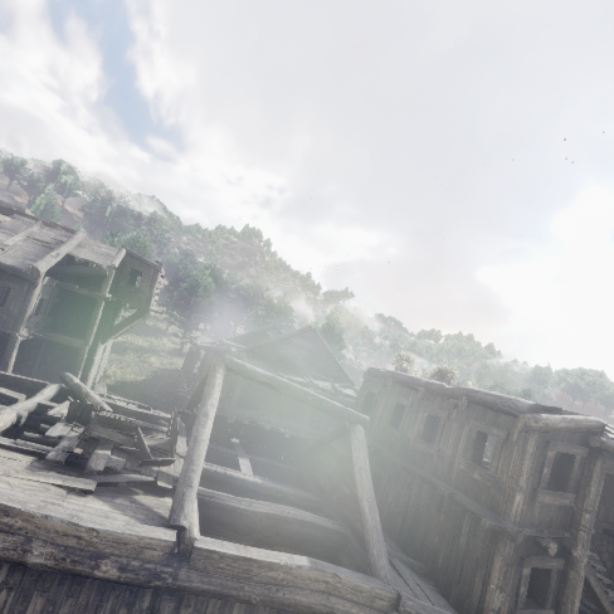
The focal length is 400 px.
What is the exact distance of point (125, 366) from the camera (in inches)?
1287

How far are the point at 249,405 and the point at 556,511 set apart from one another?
59.9ft

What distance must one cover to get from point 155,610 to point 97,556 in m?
1.42

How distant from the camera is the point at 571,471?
34.0 ft

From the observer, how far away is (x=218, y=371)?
1163cm

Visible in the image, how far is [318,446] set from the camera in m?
14.3

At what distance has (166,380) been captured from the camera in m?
31.9

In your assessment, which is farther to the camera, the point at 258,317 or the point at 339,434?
the point at 258,317

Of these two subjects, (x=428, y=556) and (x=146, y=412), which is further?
(x=146, y=412)

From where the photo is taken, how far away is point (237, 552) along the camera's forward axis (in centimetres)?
741

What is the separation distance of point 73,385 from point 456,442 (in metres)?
13.3

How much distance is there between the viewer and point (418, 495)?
12645mm

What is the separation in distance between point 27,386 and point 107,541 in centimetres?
1000

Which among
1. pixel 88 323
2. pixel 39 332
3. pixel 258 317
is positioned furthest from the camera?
pixel 258 317

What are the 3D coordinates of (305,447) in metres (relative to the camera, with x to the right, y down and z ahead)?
(-0.10, 5.35, 15.08)

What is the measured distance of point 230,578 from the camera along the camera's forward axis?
728 cm

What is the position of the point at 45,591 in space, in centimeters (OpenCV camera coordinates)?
(-437, 478, 645)

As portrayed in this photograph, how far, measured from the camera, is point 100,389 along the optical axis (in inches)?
686

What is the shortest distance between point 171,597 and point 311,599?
8.63 ft

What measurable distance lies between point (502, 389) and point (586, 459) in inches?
1555

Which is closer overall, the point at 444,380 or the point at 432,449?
the point at 432,449

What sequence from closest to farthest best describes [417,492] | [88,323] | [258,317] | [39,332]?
[417,492] < [39,332] < [88,323] < [258,317]

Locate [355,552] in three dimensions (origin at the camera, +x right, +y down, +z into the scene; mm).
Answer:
(1153, 5964, 9589)
